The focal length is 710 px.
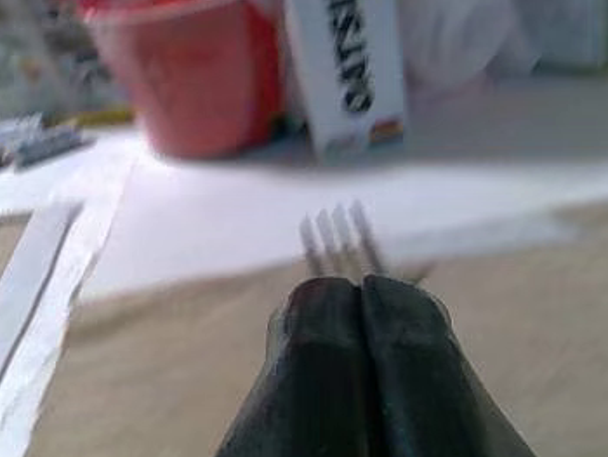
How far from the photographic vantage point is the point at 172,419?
21.1 centimetres

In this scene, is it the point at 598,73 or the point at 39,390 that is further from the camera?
the point at 598,73

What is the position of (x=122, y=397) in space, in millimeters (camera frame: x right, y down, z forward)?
(-59, 55, 225)

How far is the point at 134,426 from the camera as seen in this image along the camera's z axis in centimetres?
21.2

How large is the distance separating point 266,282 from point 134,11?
15.7cm

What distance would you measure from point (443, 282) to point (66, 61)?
11.98 inches

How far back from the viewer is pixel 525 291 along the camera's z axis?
8.92 inches

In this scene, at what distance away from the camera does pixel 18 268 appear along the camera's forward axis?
313mm

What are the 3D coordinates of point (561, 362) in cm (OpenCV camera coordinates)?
(7.3, 3.8, 19.7)

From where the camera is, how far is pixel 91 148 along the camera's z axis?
0.424 metres

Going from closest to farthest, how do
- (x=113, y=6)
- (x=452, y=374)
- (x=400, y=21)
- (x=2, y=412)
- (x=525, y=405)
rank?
(x=452, y=374), (x=525, y=405), (x=2, y=412), (x=400, y=21), (x=113, y=6)

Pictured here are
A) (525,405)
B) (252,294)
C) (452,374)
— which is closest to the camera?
(452,374)

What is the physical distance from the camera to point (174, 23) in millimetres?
325

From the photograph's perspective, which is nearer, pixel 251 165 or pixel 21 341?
pixel 21 341

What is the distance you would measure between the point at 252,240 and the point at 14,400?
4.34 inches

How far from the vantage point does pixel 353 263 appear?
262 mm

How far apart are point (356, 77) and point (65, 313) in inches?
6.40

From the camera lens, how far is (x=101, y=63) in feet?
1.421

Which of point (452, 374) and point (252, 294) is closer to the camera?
point (452, 374)

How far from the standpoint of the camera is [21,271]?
30.9 cm

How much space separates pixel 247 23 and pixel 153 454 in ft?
0.678

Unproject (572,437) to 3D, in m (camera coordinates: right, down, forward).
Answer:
(0.068, 0.053, 0.174)

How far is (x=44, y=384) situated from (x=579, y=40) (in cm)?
29.0
